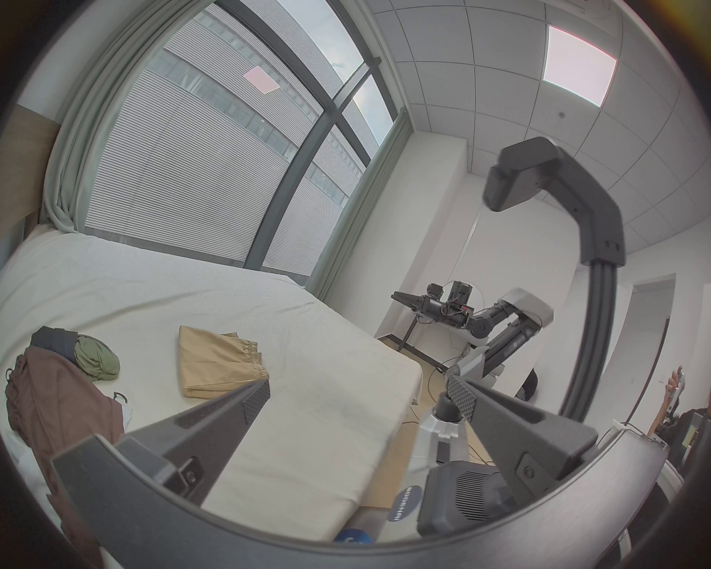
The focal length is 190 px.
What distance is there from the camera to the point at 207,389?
1.127 feet

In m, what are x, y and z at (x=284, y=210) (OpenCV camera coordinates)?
(-0.597, -0.629, 1.499)

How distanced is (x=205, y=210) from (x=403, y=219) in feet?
6.528

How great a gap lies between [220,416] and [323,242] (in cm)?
220.3

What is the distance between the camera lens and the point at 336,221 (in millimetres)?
2178

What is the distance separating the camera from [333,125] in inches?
56.11

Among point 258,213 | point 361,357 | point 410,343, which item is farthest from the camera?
point 410,343

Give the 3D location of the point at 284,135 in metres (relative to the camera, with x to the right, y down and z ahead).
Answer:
(-0.585, -1.232, 1.278)

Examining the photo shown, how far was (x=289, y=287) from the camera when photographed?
155.9 cm

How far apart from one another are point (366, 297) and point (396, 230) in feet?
2.898

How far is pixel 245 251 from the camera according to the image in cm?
152.8

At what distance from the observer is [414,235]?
213.9 cm

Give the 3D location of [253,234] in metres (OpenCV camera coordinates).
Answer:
(-0.886, -0.438, 1.525)

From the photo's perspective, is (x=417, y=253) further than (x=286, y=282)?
Yes

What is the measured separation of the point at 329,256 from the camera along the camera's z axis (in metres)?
2.083

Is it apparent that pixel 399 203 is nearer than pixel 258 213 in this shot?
No

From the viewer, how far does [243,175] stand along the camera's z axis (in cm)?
120.3

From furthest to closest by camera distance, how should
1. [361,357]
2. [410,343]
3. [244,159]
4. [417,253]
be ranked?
[410,343], [417,253], [244,159], [361,357]

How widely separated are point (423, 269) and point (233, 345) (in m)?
2.538

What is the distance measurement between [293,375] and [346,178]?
208.2cm

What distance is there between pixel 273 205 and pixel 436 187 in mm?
1851

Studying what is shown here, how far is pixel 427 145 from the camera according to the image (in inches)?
84.46

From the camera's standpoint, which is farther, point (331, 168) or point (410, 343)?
point (410, 343)
